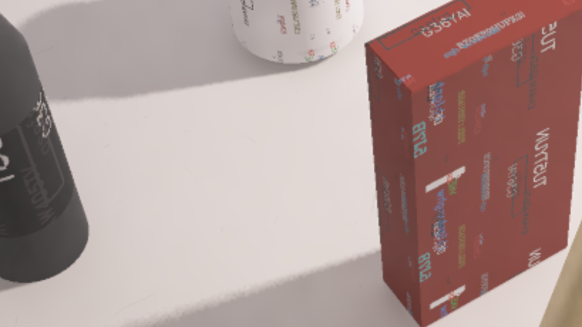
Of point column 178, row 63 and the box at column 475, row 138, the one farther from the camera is point column 178, row 63.
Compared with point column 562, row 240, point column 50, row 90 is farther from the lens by 11.7 cm.
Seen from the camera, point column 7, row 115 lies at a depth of 66.6 cm.
